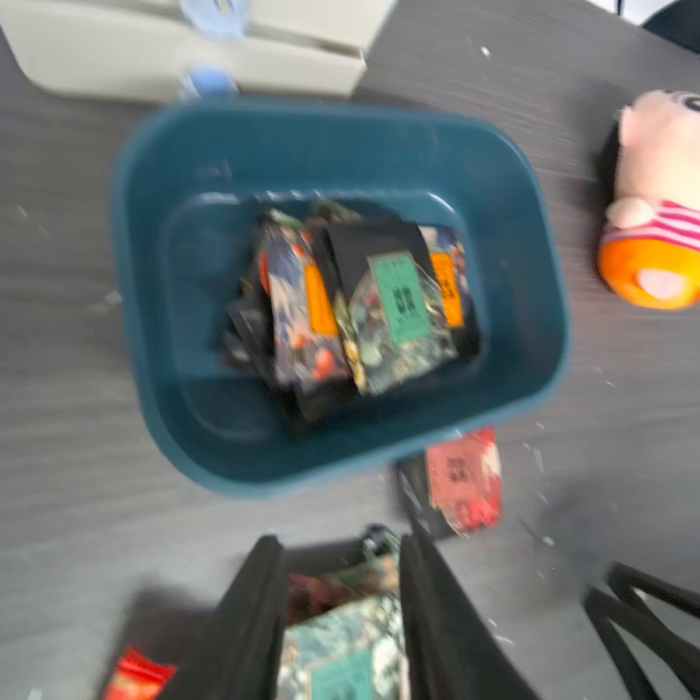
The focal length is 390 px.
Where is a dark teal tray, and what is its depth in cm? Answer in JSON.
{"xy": [219, 158], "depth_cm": 20.5}
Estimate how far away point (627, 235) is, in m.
0.33
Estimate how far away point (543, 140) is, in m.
0.36
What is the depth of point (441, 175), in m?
0.27
